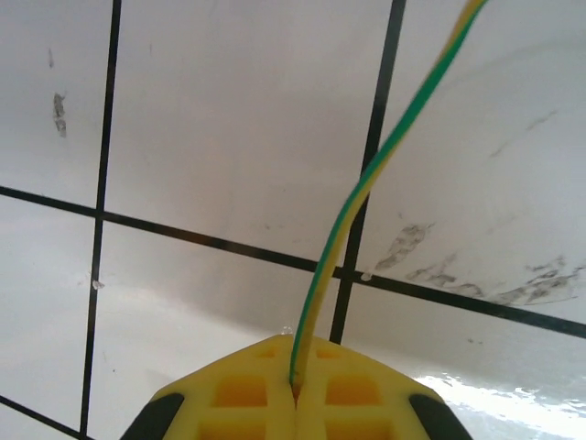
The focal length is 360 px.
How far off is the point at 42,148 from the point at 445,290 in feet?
0.532

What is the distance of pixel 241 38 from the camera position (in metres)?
0.117

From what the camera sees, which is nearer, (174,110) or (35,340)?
(174,110)

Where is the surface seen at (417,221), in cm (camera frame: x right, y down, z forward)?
(3.7, 0.0, 10.6)

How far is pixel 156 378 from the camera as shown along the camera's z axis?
0.142 metres

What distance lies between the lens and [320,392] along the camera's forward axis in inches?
2.63

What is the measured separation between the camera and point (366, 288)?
11.2cm

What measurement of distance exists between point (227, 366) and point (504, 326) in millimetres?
78

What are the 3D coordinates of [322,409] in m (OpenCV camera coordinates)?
(0.005, 0.031, 0.060)

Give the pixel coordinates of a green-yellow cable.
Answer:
[365,183]

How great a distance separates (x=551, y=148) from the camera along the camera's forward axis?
0.093 meters

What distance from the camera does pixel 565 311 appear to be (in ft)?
0.315

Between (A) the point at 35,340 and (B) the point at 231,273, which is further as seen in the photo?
(A) the point at 35,340

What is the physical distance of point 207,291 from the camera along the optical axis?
0.428ft

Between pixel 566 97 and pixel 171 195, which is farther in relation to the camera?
pixel 171 195

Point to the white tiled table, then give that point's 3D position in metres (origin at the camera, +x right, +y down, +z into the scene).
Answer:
(229, 119), at (-0.021, -0.034, 0.121)

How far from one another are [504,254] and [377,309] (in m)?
0.039

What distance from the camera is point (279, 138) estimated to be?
0.381 ft
